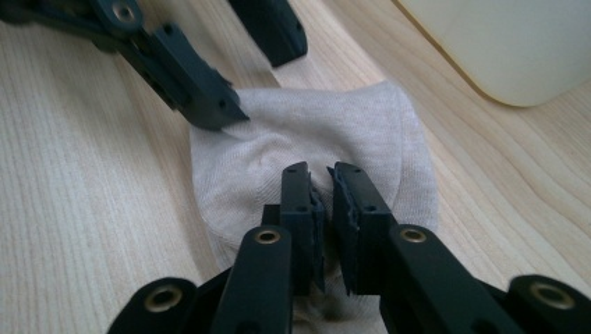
The segment joining the sock at (342, 125) and point (24, 49) has a length of 15 cm.
The segment joining point (565, 102) and point (290, 208) has a length of 19 cm.
The segment joining point (261, 167) and point (393, 284) has a length of 5 cm.
